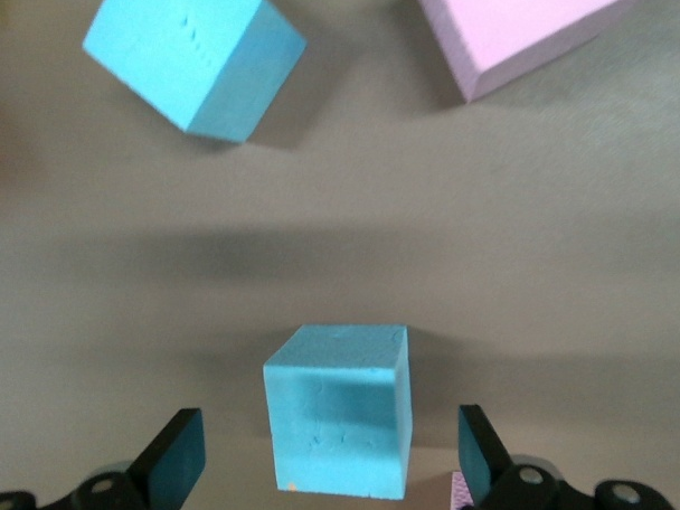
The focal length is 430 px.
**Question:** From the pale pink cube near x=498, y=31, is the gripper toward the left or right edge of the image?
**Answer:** left

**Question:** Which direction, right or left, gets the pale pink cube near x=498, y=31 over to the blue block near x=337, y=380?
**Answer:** left

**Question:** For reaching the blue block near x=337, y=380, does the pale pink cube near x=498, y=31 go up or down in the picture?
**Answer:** down

